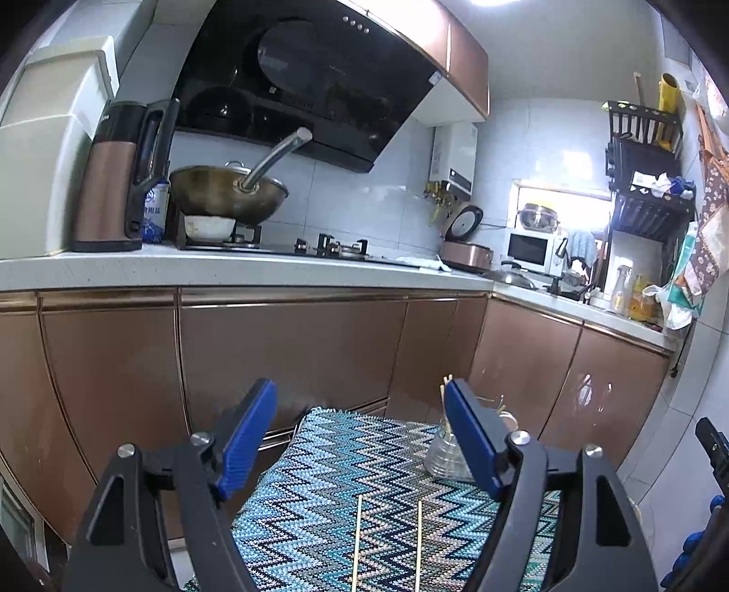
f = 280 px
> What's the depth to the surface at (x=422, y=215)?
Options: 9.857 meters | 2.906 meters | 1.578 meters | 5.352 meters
1.578 meters
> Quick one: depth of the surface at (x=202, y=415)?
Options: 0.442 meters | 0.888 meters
0.442 meters
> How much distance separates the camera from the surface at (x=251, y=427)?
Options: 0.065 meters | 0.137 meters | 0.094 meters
0.094 meters
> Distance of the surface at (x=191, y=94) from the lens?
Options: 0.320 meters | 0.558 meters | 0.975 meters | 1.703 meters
0.558 meters
